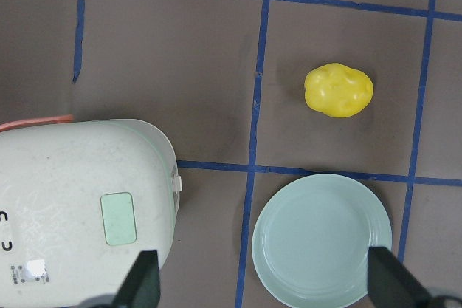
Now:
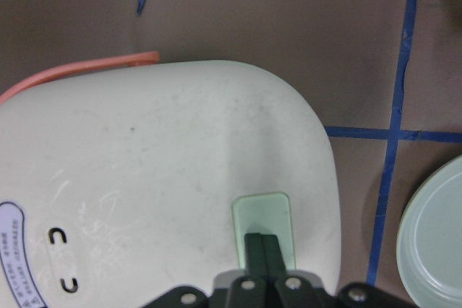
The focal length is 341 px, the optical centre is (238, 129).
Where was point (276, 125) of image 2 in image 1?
[125, 156]
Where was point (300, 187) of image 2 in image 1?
[138, 189]
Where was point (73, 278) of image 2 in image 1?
[9, 241]
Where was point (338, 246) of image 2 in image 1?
[163, 224]
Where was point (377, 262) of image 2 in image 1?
[245, 262]
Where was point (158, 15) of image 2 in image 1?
[88, 84]
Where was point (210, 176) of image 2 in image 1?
[89, 183]
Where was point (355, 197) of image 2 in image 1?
[226, 213]
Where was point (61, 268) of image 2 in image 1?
[3, 235]
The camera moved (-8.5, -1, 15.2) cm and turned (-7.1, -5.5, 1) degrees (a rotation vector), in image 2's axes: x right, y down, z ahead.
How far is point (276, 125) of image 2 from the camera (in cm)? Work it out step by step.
In image 1: (125, 156)
Lens distortion: small
Corrected for the turn = (125, 156) rotated by (7.1, 5.5, -1) degrees = (161, 115)
Disparity in x = 161 − 276 = -115 px
Pixels from centre = 161 − 238 = -77 px
Depth = (focal length × move right − pixels from centre × move ahead) ÷ disparity = (341 × (-8.5) − (-77) × 15.2) ÷ (-115) = (-2898.5 − (-1170.4)) ÷ (-115) = -1728.1 ÷ (-115) = 15.0 cm
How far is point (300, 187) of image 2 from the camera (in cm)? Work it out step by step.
In image 1: (138, 189)
Lens distortion: small
Corrected for the turn = (138, 189) rotated by (7.1, 5.5, -1) degrees = (174, 147)
Disparity in x = 174 − 300 = -126 px
Pixels from centre = 174 − 238 = -64 px
Depth = (focal length × move right − pixels from centre × move ahead) ÷ disparity = (341 × (-8.5) − (-64) × 15.2) ÷ (-126) = (-2898.5 − (-972.8)) ÷ (-126) = -1925.7 ÷ (-126) = 15.3 cm
